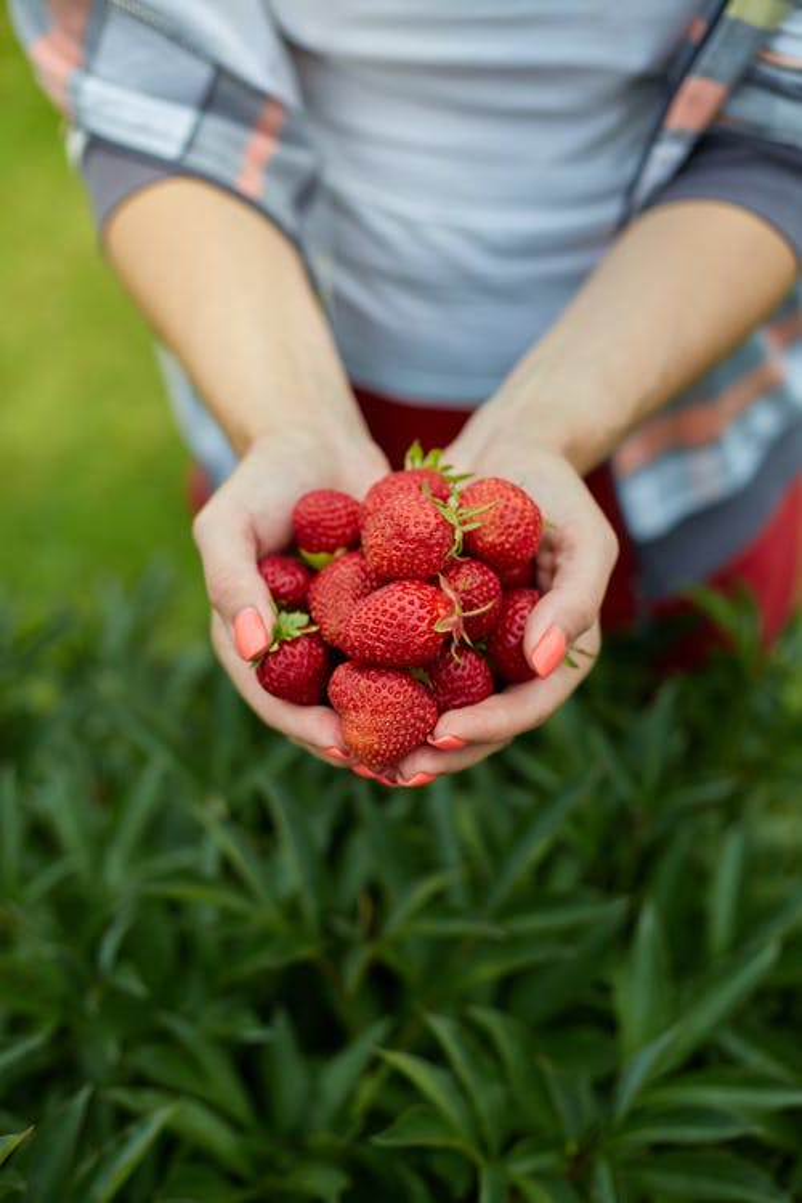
depth gap the spot at pixel [234, 231] vs the green leaf at [695, 1022]	122mm
farthest of the ripe red strawberry at [398, 626] and the spot at pixel [475, 265]	the spot at pixel [475, 265]
closer one (the spot at pixel [461, 356], the pile of strawberry at [403, 602])	the pile of strawberry at [403, 602]
viewer distance to the spot at pixel [663, 21]	874mm
true distance the pile of strawberry at [403, 602] to the green leaf at [695, 1022]	208mm
estimated 3D distance, the ripe red strawberry at [398, 626] to the spot at pixel [475, 265]	271mm
